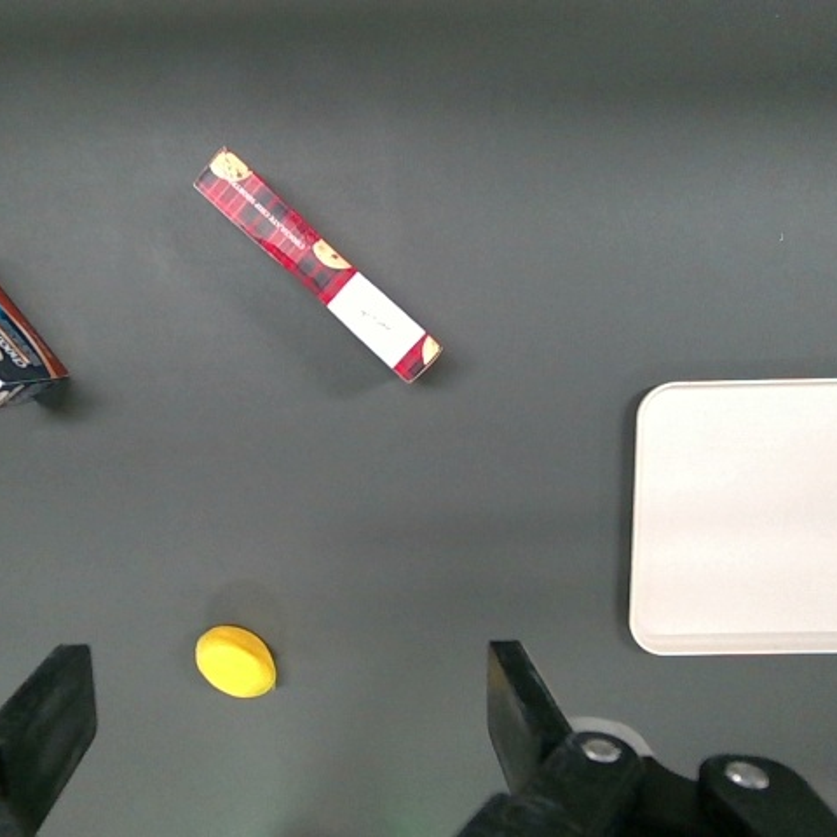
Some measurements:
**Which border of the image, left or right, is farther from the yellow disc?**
right

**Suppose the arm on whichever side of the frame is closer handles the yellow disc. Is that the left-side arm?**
yes

